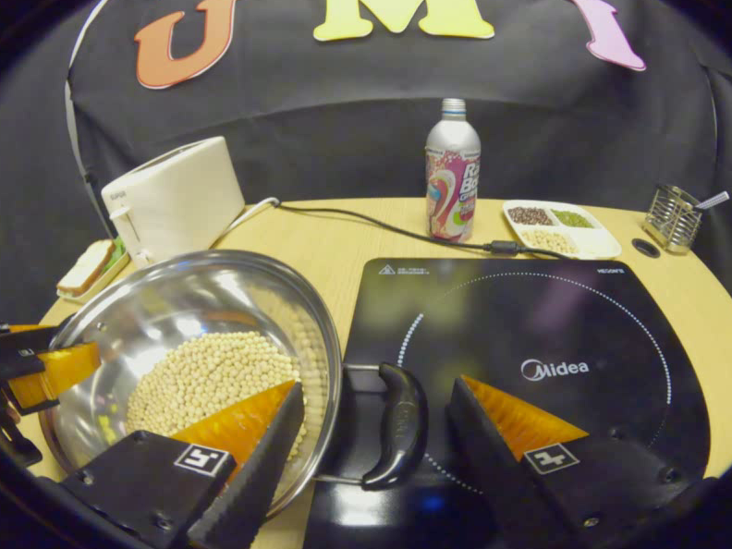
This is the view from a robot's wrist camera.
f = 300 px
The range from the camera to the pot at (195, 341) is 237 mm.
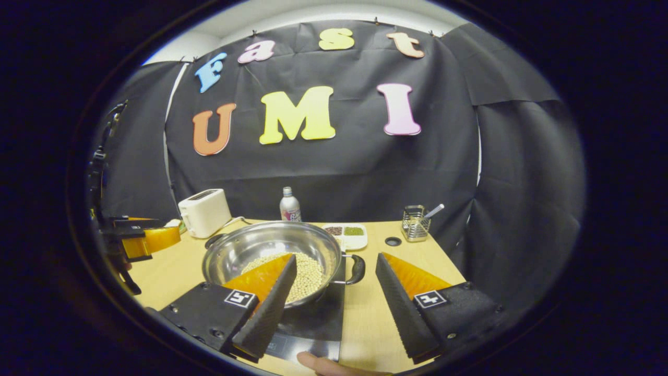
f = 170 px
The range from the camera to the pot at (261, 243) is 367 mm.
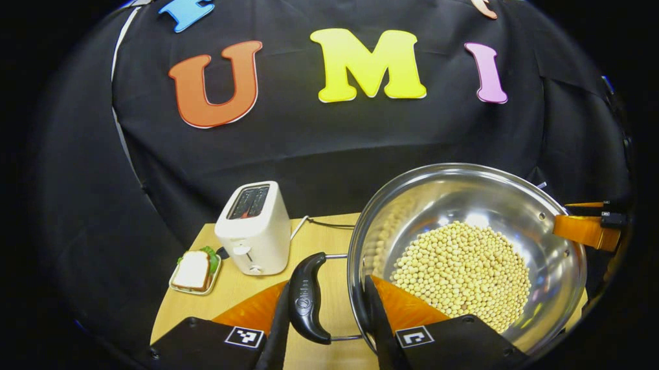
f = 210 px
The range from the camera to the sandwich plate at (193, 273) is 374 mm.
